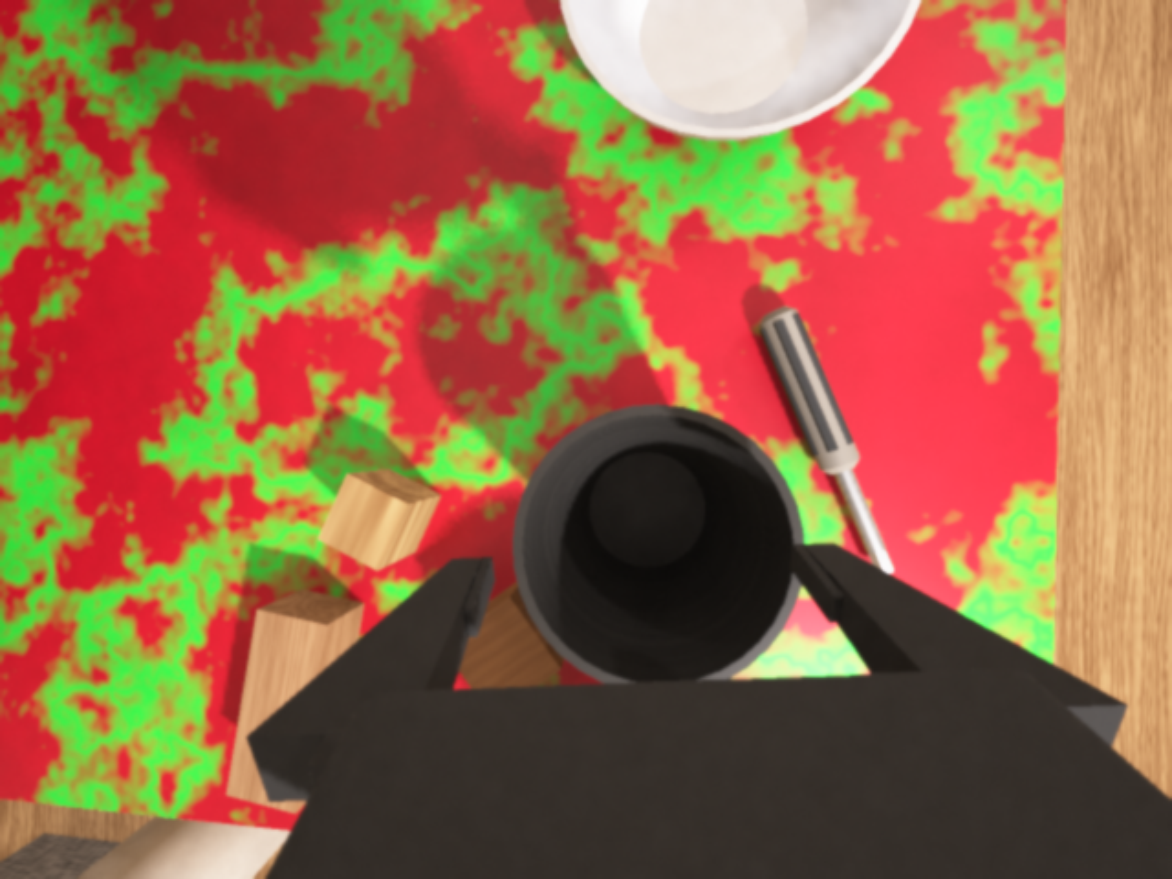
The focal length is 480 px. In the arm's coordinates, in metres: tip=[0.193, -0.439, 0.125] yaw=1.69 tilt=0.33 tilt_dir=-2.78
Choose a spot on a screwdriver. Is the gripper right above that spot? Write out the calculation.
Screwdriver: at (821, 418)
Where the gripper would land: (637, 505)
Offset right in the image ≈ 0.076 m
Offset up in the image ≈ 0.034 m
Image right, in the arm's axes = (cos(yaw), sin(yaw)) = (cos(1.69), sin(1.69)) = (-0.119, 0.993)
Image up, in the arm's axes = (-sin(yaw), cos(yaw)) = (-0.993, -0.119)
Move = offset right × image right + offset up × image up = 0.076 × (-0.119, 0.993) + 0.034 × (-0.993, -0.119) = (-0.043, 0.071) m
Target = tip + move = (0.193, -0.439) + (-0.043, 0.071) = (0.150, -0.368) m
Length of the move = √((-0.043)² + 0.071²) = 0.083 m
Lined up (within 0.02 m)? 0.083 ≥ 0.02, so no
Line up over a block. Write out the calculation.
Block: at (508, 647)
Where the gripper would land: (637, 505)
Offset right in the image ≈ -0.053 m
Offset up in the image ≈ -0.050 m
Image right, in the arm's axes = (cos(yaw), sin(yaw)) = (cos(1.69), sin(1.69)) = (-0.119, 0.993)
Image up, in the arm's axes = (-sin(yaw), cos(yaw)) = (-0.993, -0.119)
Move = offset right × image right + offset up × image up = -0.053 × (-0.119, 0.993) + (-0.050) × (-0.993, -0.119) = (0.056, -0.047) m
Target = tip + move = (0.193, -0.439) + (0.056, -0.047) = (0.249, -0.486) m
Length of the move = √(0.056² + (-0.047)²) = 0.073 m
Lined up before the move (within 0.02 m)? 0.073 ≥ 0.02, so no
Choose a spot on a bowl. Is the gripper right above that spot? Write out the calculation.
Bowl: at (733, 57)
Where the gripper would land: (637, 505)
Offset right in the image ≈ 0.052 m
Offset up in the image ≈ 0.196 m
Image right, in the arm's axes = (cos(yaw), sin(yaw)) = (cos(1.69), sin(1.69)) = (-0.119, 0.993)
Image up, in the arm's axes = (-sin(yaw), cos(yaw)) = (-0.993, -0.119)
Move = offset right × image right + offset up × image up = 0.052 × (-0.119, 0.993) + 0.196 × (-0.993, -0.119) = (-0.201, 0.028) m
Target = tip + move = (0.193, -0.439) + (-0.201, 0.028) = (-0.008, -0.411) m
Length of the move = √((-0.201)² + 0.028²) = 0.203 m
Lined up (within 0.02 m)? 0.203 ≥ 0.02, so no
